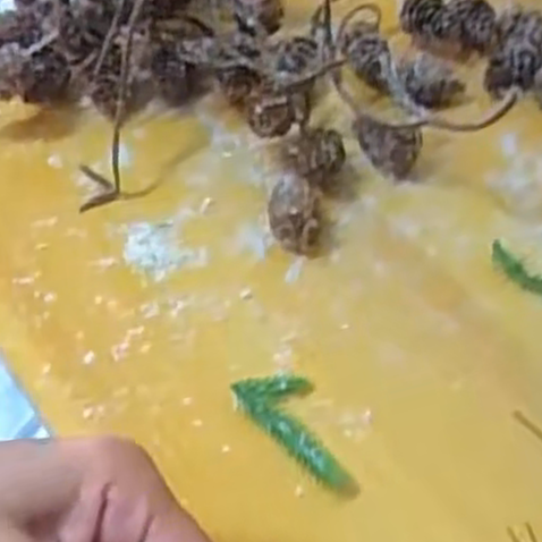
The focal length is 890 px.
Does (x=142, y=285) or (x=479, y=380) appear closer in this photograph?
(x=479, y=380)

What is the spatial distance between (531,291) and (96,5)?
23.5cm

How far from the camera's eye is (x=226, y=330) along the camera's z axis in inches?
14.41

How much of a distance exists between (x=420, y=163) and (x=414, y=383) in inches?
4.64

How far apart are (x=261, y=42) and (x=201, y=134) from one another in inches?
2.07

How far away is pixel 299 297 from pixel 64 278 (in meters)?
0.102

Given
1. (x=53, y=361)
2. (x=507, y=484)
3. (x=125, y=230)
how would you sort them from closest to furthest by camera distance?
(x=507, y=484), (x=53, y=361), (x=125, y=230)

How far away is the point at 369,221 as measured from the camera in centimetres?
39.8

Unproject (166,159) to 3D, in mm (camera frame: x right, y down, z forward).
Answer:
(-50, -53, 427)

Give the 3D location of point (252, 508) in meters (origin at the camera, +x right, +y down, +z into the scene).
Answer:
(-0.007, 0.085, 0.315)

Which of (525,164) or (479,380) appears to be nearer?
(479,380)

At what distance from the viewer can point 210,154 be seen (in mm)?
430

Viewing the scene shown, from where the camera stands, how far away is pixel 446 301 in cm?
37.1

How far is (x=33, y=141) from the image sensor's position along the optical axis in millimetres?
439

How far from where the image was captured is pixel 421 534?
30.6 centimetres

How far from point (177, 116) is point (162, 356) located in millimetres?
145

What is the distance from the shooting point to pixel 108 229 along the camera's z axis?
1.316ft

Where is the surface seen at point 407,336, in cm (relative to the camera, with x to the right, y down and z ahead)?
(5.5, 2.7, 36.1)

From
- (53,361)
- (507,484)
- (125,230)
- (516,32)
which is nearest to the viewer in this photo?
(507,484)

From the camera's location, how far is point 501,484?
316mm

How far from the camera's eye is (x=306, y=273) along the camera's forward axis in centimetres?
38.1

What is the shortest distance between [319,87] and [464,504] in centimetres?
22.6

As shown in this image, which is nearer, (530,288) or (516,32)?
(530,288)
